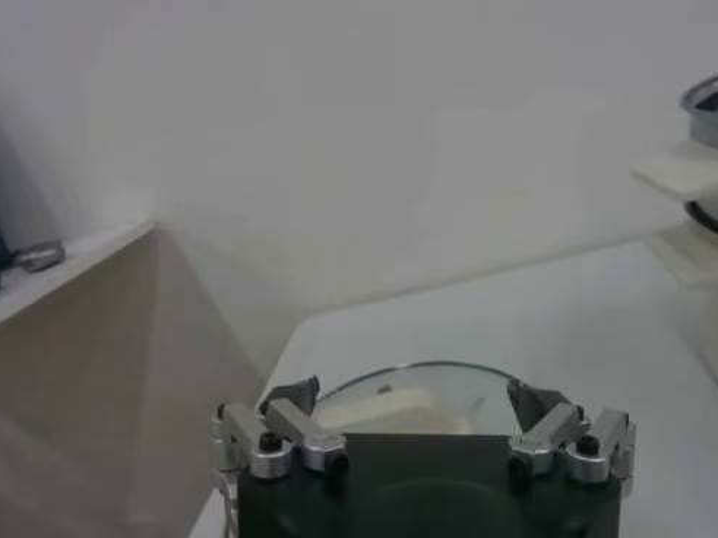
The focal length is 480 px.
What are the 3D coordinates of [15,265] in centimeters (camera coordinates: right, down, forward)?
(-43.9, -0.5, 64.8)

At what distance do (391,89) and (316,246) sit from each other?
240 mm

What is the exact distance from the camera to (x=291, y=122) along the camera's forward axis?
2.108ft

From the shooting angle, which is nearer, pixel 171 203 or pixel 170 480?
pixel 171 203

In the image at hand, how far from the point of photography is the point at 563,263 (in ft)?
2.011

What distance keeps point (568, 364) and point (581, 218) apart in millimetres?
260

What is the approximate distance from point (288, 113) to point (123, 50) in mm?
228

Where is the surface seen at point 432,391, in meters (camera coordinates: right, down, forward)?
(0.072, 0.119, 0.464)

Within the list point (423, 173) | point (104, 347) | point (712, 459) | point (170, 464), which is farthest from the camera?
point (170, 464)

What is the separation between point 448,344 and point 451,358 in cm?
2.9

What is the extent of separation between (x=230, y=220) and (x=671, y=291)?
57.4 centimetres

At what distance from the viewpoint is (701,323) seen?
0.423 meters

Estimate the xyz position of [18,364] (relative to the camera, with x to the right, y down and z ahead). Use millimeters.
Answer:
(-607, 171, 904)

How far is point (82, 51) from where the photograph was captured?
2.160ft

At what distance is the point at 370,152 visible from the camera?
0.639m

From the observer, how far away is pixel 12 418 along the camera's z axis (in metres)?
0.964

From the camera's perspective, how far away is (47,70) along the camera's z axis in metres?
0.677

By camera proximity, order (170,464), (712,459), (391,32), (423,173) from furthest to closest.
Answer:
(170,464) → (423,173) → (391,32) → (712,459)

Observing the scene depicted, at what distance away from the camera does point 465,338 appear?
0.536 meters

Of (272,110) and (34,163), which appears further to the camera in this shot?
(34,163)

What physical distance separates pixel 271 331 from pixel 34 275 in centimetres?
32.2

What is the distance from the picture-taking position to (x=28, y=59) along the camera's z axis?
676 millimetres

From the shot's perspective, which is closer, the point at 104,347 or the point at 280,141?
the point at 280,141
